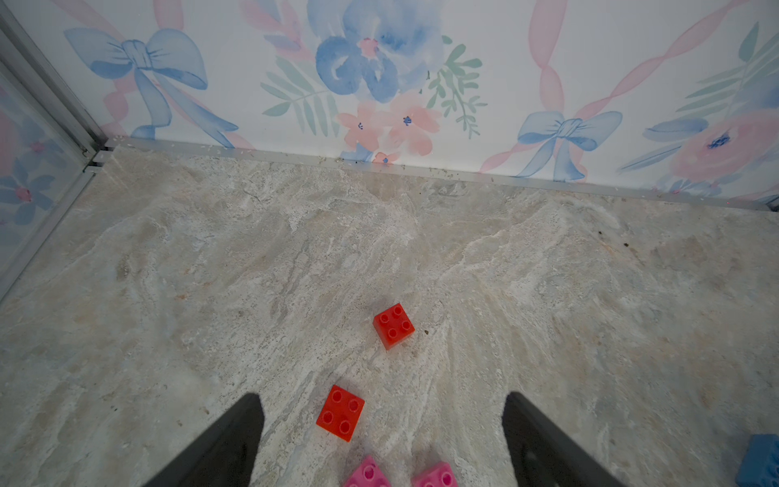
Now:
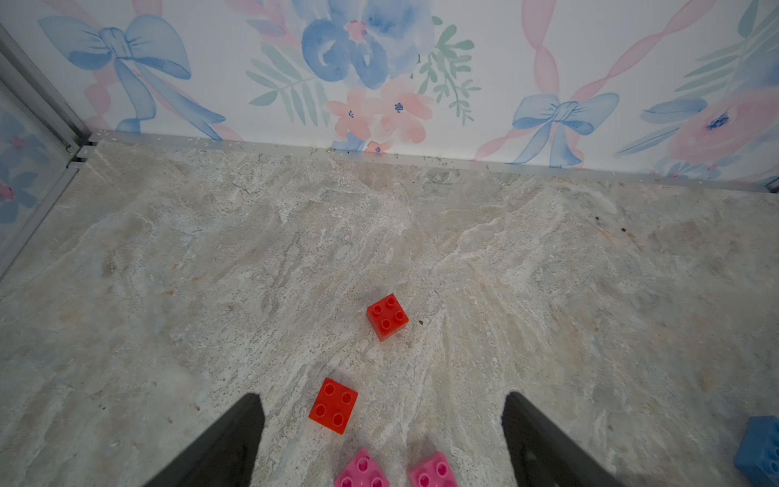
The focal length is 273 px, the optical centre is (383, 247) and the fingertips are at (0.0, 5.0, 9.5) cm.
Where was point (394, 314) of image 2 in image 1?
[400, 324]
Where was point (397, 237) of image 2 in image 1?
[403, 247]
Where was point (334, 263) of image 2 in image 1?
[341, 272]
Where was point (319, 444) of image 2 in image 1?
[325, 451]
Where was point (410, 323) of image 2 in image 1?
[416, 332]
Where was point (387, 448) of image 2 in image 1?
[392, 457]
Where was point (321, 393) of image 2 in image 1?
[328, 399]
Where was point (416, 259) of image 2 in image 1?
[421, 269]
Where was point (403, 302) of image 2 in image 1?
[409, 312]
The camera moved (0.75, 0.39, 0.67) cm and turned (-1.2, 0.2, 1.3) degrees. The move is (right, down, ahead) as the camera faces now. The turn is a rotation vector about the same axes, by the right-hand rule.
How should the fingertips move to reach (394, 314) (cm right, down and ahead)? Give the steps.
In image 1: (400, 324)
Lens distortion: small
Corrected for the turn = (400, 324) rotated by (1.2, -0.2, -1.3) degrees = (401, 317)
Shift in x = 401 - 394 = 7 px, too small to triangulate
Estimated depth ≈ 27.3 cm
Right of the camera ≈ 1.0 cm
Down from the camera ≈ 6.3 cm
Offset = (right, down, depth) - fingertips = (1.0, 6.3, 27.3) - (0.0, 5.0, 9.5) = (1.0, 1.3, 17.8) cm
Would closing now pinch that exact spot? no
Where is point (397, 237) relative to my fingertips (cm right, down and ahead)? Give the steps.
In image 1: (403, 247)
Lens distortion: small
Corrected for the turn = (403, 247) rotated by (1.2, -0.2, -1.3) degrees = (402, 241)
Shift in x = 402 - 397 = 5 px, too small to triangulate
Estimated depth ≈ 34.2 cm
Right of the camera = (x - centre x) × depth / focal length = (397 - 383) × 34.2 / 273 = 1.8 cm
Down from the camera = (y - centre y) × depth / focal length = (237 - 247) × 34.2 / 273 = -1.3 cm
Offset = (right, down, depth) - fingertips = (1.8, -1.3, 34.2) - (0.0, 5.0, 9.5) = (1.8, -6.3, 24.7) cm
Would closing now pinch that exact spot? no
